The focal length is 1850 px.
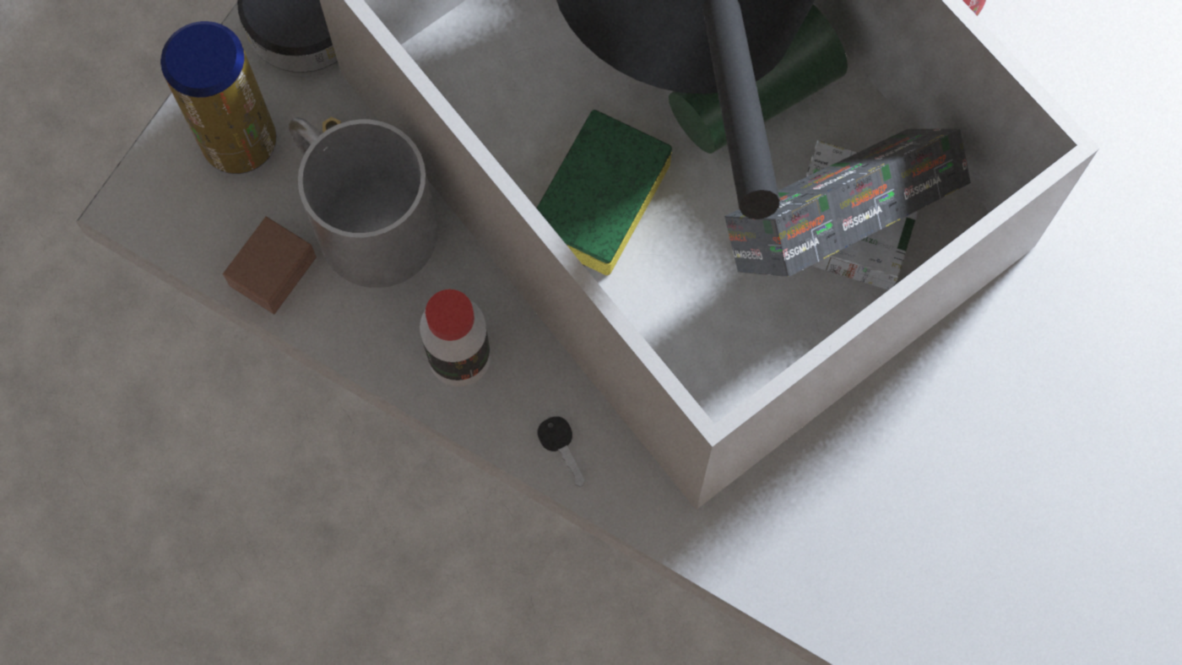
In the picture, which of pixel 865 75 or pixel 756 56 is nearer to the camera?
pixel 756 56

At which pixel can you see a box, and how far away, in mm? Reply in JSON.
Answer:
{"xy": [849, 201], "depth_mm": 1152}

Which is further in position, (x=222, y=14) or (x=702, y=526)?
(x=222, y=14)

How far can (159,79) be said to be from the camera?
7.072 feet

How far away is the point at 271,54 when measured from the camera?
129.1cm

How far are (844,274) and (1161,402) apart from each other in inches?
8.94

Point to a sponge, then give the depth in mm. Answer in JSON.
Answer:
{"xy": [604, 189], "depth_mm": 1251}

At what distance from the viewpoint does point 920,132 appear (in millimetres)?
1226

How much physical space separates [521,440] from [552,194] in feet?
0.547

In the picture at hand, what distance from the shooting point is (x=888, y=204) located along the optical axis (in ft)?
3.849

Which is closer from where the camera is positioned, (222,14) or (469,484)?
(469,484)

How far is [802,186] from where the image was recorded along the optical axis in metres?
1.170

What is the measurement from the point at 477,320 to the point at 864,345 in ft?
0.800

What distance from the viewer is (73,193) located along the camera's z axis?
6.930 feet

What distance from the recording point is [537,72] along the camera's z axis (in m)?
1.311

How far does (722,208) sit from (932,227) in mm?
145

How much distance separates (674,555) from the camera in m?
1.209

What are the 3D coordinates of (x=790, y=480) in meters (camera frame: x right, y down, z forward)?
(0.132, 0.098, 1.224)

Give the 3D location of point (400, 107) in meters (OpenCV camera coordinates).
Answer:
(-0.124, -0.146, 1.207)
